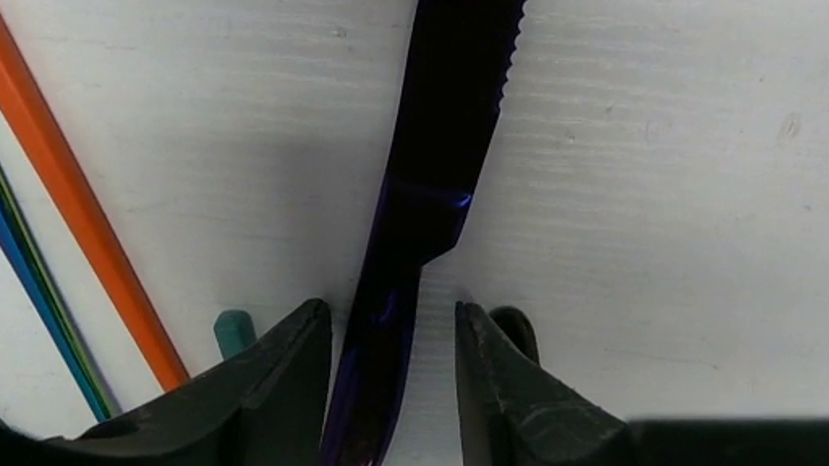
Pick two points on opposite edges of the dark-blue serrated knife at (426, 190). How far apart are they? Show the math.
True size ≈ 1.9 cm
Edges: (382, 181), (469, 200)
Size in the image = √((469 − 382)² + (200 − 181)²) = 89 px
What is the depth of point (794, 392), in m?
0.159
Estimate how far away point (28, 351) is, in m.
0.158
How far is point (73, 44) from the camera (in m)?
0.121
